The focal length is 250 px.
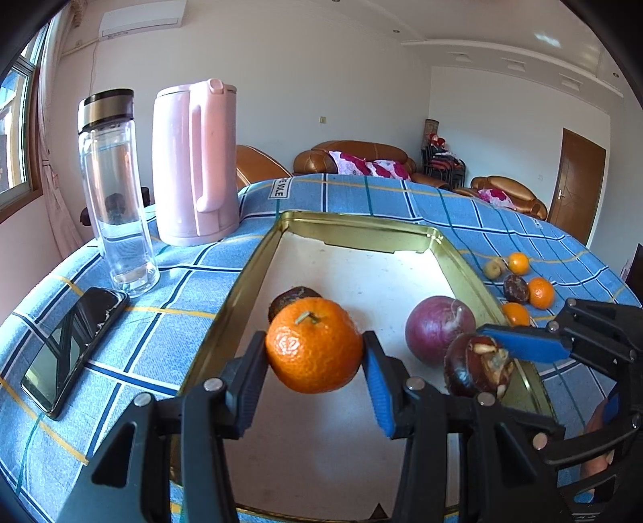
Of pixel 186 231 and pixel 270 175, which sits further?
pixel 270 175

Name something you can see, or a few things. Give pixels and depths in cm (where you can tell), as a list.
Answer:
- clear glass bottle (114, 192)
- dark mangosteen (290, 298)
- purple round fruit (436, 327): 13.8 cm
- pink kettle (195, 165): 25.1 cm
- tangerine (314, 343): 9.4 cm
- dark phone (74, 351)

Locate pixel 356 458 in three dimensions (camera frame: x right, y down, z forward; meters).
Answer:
(0.023, 0.098, 0.104)

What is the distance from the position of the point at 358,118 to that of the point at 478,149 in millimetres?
2222

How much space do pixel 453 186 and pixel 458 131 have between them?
3.623ft

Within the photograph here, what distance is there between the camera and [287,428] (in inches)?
4.68

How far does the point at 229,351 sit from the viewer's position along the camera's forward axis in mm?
141

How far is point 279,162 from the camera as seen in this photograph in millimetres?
2511

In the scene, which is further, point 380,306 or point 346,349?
point 380,306

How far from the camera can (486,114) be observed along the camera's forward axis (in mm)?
2682

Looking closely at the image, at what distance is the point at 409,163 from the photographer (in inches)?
128.21

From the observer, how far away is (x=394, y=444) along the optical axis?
0.110 metres

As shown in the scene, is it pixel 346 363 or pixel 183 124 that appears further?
pixel 183 124

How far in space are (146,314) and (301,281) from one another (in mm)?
157

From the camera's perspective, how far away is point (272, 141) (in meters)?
2.332

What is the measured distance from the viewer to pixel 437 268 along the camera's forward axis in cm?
26.9

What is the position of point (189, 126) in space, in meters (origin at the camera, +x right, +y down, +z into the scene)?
(-0.153, -0.181, 0.231)

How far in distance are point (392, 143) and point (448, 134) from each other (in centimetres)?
127.8
